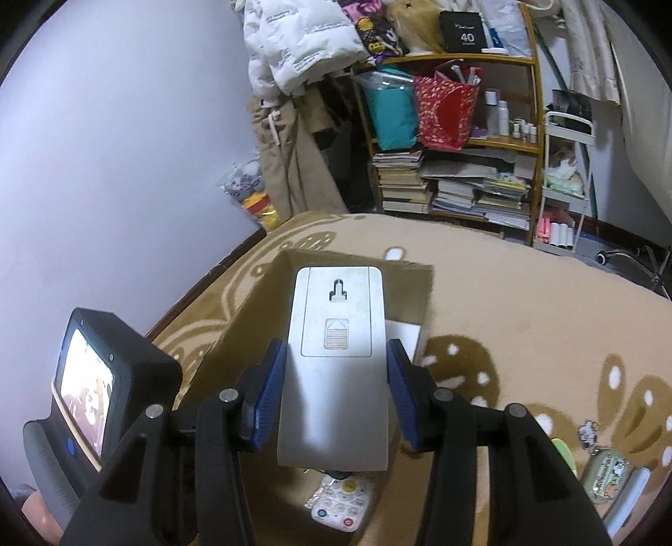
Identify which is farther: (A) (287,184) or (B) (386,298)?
(A) (287,184)

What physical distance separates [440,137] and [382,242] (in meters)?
0.57

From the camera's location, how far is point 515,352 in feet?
0.71

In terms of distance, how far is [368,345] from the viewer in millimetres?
118

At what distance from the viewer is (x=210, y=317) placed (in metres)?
0.40

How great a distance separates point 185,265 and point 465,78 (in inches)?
52.56

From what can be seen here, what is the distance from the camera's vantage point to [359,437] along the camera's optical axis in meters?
0.09

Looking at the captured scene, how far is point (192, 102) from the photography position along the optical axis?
0.83 metres

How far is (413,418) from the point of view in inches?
2.73

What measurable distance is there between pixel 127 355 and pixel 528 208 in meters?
1.13

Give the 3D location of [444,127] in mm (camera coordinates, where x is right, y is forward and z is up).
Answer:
(352, 674, 486)

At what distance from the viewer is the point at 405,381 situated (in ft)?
0.28

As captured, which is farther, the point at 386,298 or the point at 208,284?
the point at 208,284

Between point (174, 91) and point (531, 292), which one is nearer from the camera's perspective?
point (531, 292)

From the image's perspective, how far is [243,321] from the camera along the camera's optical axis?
0.675 feet

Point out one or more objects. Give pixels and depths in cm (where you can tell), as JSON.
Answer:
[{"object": "long grey remote", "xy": [336, 303], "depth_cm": 13.3}, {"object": "box", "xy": [243, 328], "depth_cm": 20.7}, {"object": "green keychain pouch", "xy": [605, 474]}, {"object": "screen", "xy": [92, 378]}, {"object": "white cart", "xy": [563, 193]}]

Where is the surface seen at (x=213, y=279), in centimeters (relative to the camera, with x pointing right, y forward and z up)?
(-59.2, 117.4, -0.1)

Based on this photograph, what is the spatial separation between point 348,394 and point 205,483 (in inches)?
2.94
